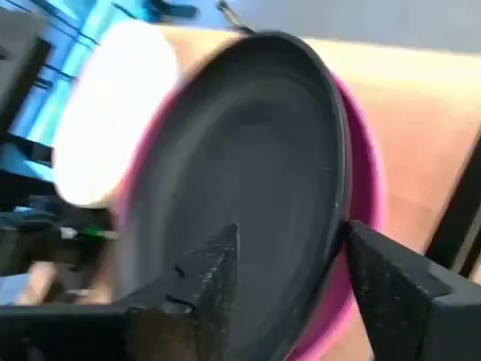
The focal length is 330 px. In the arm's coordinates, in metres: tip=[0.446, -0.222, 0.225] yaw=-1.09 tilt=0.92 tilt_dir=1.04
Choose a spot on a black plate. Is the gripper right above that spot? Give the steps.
Black plate: pixel (243, 164)
Where the gripper would land: (314, 243)
Gap right in the picture: about -0.060 m
Gap up in the picture: about 0.060 m
Picture right, in the arm's axes = (cos(yaw), sin(yaw)) = (cos(-1.09), sin(-1.09)) = (0.462, -0.887)
Picture up, in the arm's axes = (-sin(yaw), cos(yaw)) = (0.887, 0.462)
Move = gap right * picture right + gap up * picture up = -0.060 * (0.462, -0.887) + 0.060 * (0.887, 0.462) = (0.025, 0.081) m
New position = tip + move = (0.446, -0.222) + (0.025, 0.081) = (0.471, -0.141) m
Length of the move = sqrt(0.025^2 + 0.081^2) = 0.085 m
Lined up (within 0.02 m)? 0.085 >= 0.02, so no
